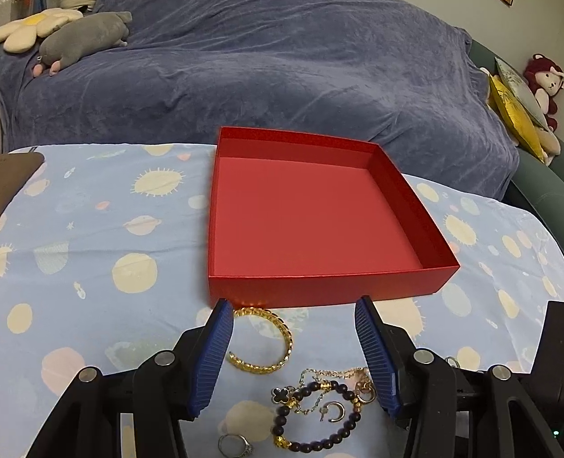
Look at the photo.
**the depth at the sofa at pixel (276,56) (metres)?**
Roughly 0.905 m.

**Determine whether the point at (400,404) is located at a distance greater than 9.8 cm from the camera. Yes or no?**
No.

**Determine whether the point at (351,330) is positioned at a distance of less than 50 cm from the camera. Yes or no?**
Yes.

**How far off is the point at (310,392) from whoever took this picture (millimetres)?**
Roughly 183 mm.

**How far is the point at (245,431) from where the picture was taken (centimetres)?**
Roughly 15.5 cm.

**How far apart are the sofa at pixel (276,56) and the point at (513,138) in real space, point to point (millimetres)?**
Roughly 1243 mm.

